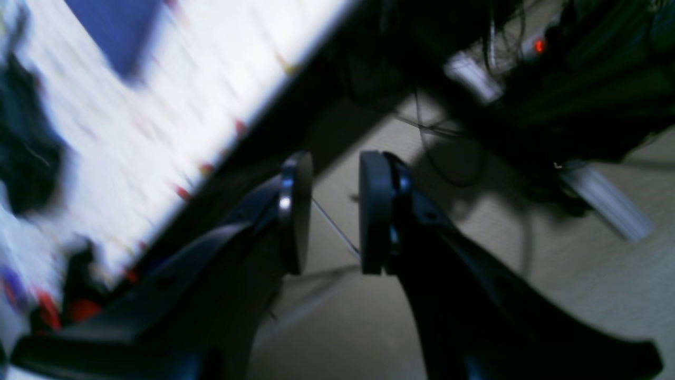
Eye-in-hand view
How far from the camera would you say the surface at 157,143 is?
~22.4 cm
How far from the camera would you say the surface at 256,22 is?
~17.1 cm
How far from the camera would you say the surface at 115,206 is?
~25.9 cm
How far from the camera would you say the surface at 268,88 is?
~17.9 cm
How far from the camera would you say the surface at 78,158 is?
~26.2 cm
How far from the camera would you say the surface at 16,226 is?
~33.9 cm
